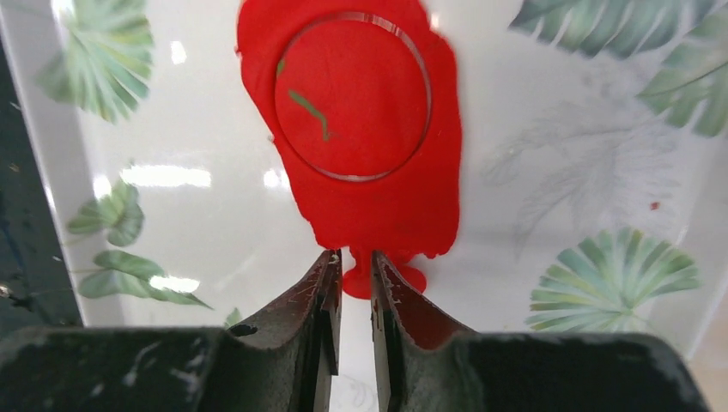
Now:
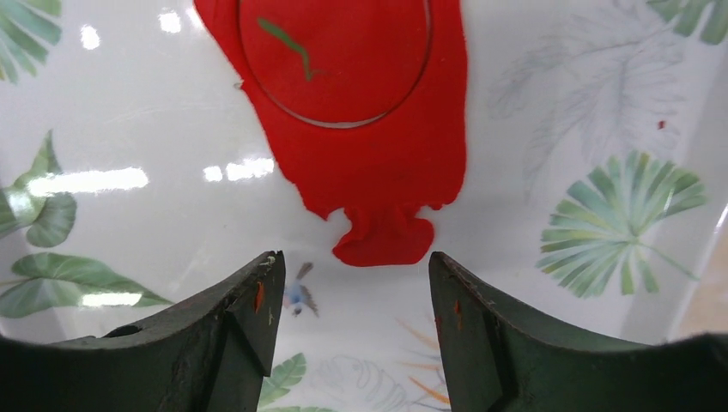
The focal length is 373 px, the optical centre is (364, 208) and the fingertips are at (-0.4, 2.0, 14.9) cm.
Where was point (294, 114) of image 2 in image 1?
[312, 165]
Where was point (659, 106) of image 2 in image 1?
[652, 189]
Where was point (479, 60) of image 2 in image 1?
[473, 135]
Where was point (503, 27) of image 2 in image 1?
[496, 108]
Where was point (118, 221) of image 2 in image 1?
[174, 233]
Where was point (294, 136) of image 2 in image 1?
[312, 183]
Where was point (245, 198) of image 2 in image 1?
[272, 227]
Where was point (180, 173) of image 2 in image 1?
[224, 202]
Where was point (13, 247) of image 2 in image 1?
[96, 243]
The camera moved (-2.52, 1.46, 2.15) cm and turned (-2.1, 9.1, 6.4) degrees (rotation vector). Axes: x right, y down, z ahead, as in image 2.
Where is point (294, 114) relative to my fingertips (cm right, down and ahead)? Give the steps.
In image 1: (312, 165)
Lens distortion: small
With the camera's turn undone = (312, 165) rotated by (2.1, -9.1, -6.4) degrees = (244, 159)
Disparity in x = 244 - 294 = -50 px
Pixels from centre = 244 - 364 = -120 px
Depth = (focal length * move right - pixels from centre * move ahead) / disparity = (373 * (-2.52) - (-120) * 2.15) / (-50) = (-939.96 - (-258)) / (-50) = -681.96 / (-50) = 13.6 cm
Right of the camera = (x - centre x) * depth / focal length = (294 - 364) * 13.6 / 373 = -2.6 cm
Down from the camera = (y - centre y) * depth / focal length = (114 - 208) * 13.6 / 373 = -3.4 cm
Offset = (right, down, depth) - fingertips = (-2.6, -3.4, 13.6) - (-0.4, 2.0, 14.9) = (-2.2, -5.4, -1.3) cm
Between the fingers? no
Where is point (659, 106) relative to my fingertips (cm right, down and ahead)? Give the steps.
In image 1: (652, 189)
Lens distortion: small
With the camera's turn undone = (652, 189) rotated by (2.1, -9.1, -6.4) degrees = (564, 152)
Disparity in x = 564 - 659 = -95 px
Pixels from centre = 564 - 364 = 200 px
Depth = (focal length * move right - pixels from centre * move ahead) / disparity = (373 * (-2.52) - 200 * 2.15) / (-95) = (-939.96 - 430) / (-95) = -1369.96 / (-95) = 14.4 cm
Right of the camera: about 11.6 cm
Down from the camera: about -4.0 cm
Offset = (right, down, depth) - fingertips = (11.6, -4.0, 14.4) - (-0.4, 2.0, 14.9) = (12.0, -6.0, -0.5) cm
Between the fingers? no
